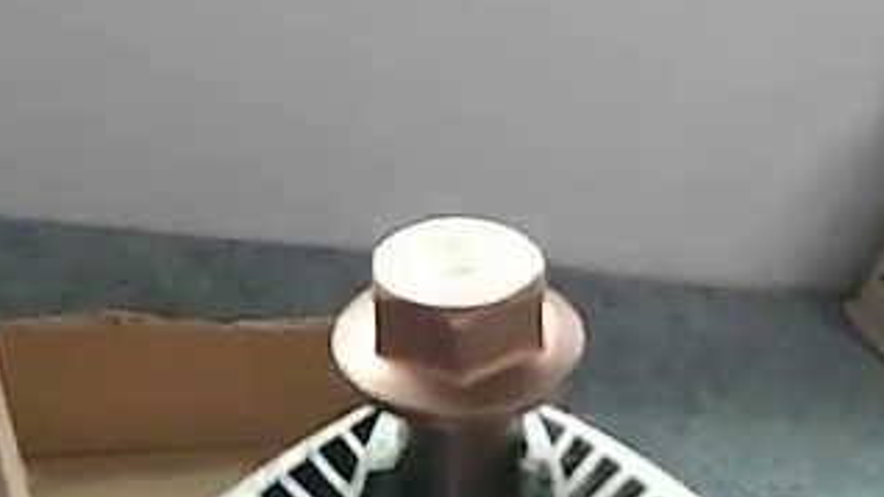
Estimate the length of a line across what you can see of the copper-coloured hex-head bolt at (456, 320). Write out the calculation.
Actual size: about 2.0 cm
Edge pixels: (373, 278), (563, 376)
Size in pixels = sqrt((563 - 373)^2 + (376 - 278)^2) = 214 px
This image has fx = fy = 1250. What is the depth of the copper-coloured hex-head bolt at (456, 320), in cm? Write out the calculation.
Depth = focal length * actual size / size in pixels = 1250 * 2.0 / 214 = 11.7 cm
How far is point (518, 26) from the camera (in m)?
0.514
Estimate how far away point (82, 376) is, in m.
0.359
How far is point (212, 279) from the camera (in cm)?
49.0
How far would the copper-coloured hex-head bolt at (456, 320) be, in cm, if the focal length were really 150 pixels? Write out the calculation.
Depth = focal length * actual size / size in pixels = 150 * 2.0 / 214 = 1.4 cm
